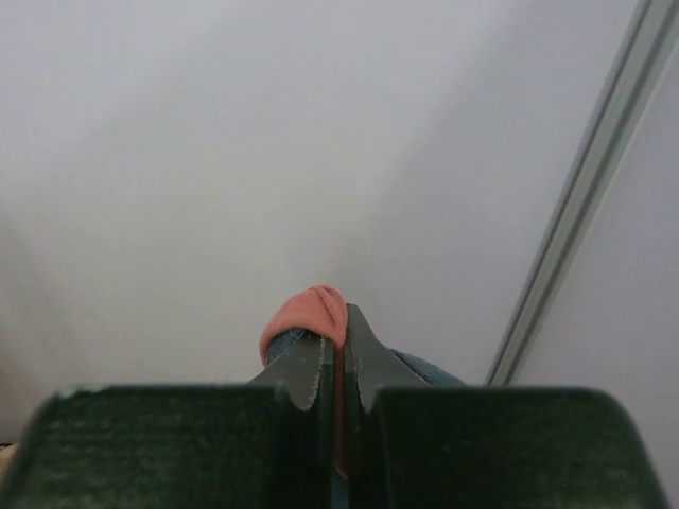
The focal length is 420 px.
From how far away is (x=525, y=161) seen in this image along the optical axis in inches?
17.36

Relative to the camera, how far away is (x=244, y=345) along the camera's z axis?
0.58 m

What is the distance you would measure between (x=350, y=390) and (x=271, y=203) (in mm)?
402

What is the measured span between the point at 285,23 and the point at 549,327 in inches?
17.67

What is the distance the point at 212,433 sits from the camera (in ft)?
0.10

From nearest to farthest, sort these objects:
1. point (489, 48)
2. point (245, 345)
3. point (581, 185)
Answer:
point (489, 48) < point (581, 185) < point (245, 345)

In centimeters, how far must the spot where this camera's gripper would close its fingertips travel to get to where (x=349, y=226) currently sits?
33.5

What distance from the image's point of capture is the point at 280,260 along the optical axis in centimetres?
50.2

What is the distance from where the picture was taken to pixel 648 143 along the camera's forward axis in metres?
0.38

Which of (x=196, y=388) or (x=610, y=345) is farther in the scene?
(x=610, y=345)

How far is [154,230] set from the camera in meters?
0.47

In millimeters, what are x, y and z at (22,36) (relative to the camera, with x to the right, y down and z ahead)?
(-277, -192, 355)

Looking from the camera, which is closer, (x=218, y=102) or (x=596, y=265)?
(x=218, y=102)

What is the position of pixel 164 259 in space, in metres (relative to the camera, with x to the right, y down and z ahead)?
(-0.213, 0.000, 0.494)

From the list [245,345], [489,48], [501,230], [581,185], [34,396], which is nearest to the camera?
[489,48]

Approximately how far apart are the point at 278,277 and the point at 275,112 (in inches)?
7.88

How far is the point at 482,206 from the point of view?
0.47 meters

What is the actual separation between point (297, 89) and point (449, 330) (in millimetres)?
372

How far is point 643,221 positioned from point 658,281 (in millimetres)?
89

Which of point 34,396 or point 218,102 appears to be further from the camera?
point 34,396

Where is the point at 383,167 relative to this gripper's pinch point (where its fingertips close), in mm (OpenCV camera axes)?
(44, -117, 290)

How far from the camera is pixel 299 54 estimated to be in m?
0.37

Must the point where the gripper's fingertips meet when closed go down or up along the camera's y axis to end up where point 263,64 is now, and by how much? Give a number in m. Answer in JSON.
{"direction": "up", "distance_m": 0.197}

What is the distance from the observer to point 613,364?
535mm

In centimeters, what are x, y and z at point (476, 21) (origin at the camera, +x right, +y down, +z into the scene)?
(11.8, -21.0, 36.4)

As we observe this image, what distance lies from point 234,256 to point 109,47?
23.9 cm

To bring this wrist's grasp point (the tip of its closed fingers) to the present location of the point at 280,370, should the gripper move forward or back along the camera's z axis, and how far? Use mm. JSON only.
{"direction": "back", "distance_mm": 63}
